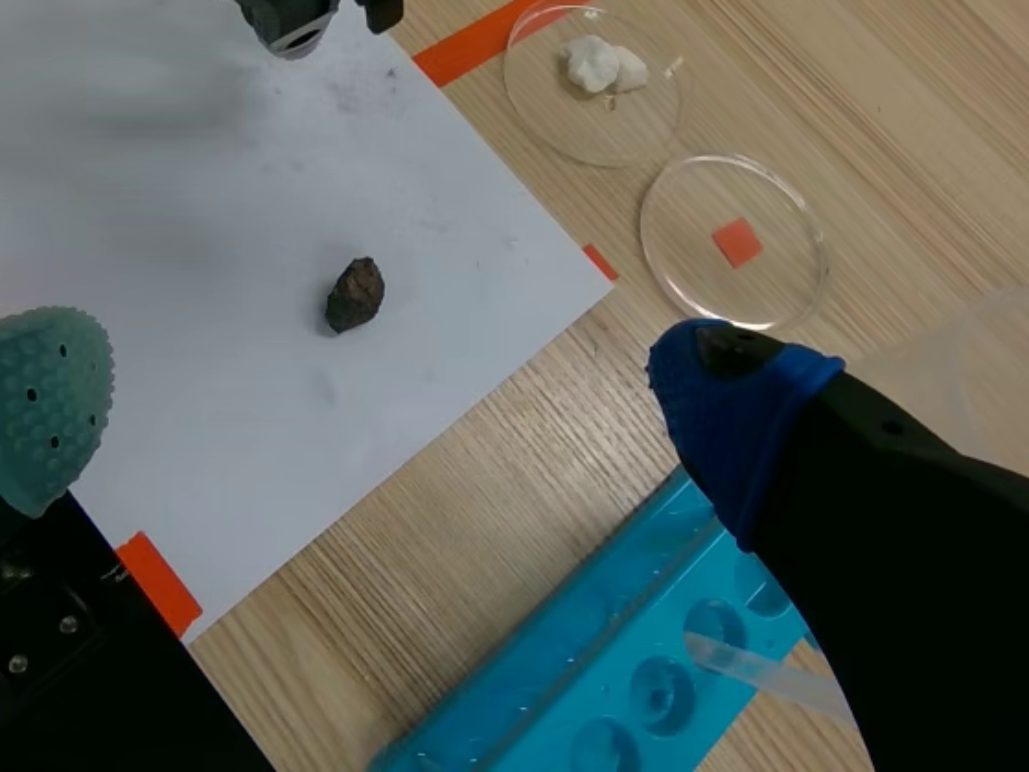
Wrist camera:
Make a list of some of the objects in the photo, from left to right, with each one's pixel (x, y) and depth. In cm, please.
- red plastic object: [177, 607]; 23.5 cm
- dark brown rock: [356, 297]; 26.2 cm
- white cotton ball: [593, 65]; 33.1 cm
- blue tube rack: [601, 675]; 23.6 cm
- white cotton ball: [632, 74]; 33.8 cm
- clear petri dish: [722, 236]; 32.9 cm
- red plastic object: [739, 242]; 33.0 cm

